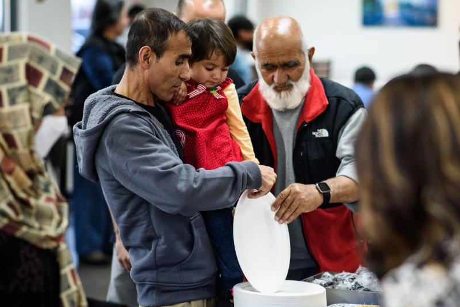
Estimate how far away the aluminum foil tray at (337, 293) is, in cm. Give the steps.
Opposite edges: (306, 279), (377, 304)
Physical span ≈ 28.0 cm
Apparent span = √((377 − 306)² + (304 − 279)²) = 75 px
Focal length ≈ 710 px
Distance = focal length × physical span / apparent span = 710 × 28.0 / 75 = 265.1 cm
